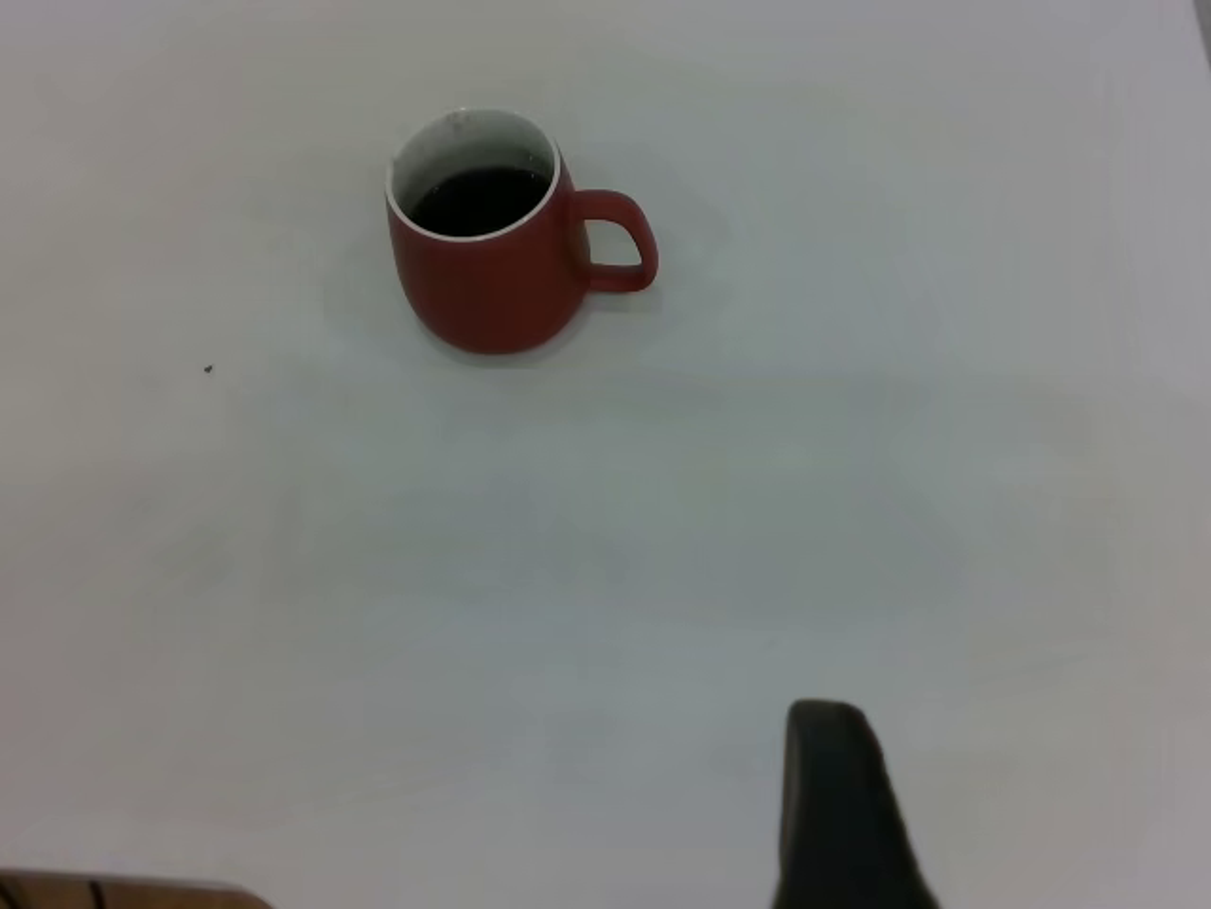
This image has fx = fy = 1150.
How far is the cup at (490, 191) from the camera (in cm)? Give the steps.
Actual span ≈ 11.2 cm
Edges: (448, 113), (563, 327)
Span in the image = √((563 - 448)² + (327 - 113)²) = 243 px
Depth = focal length · actual span / span in the image = 1150 · 11.2 / 243 = 53.0 cm
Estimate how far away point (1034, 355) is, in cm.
55.8
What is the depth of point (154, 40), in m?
0.689
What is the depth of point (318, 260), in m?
0.603
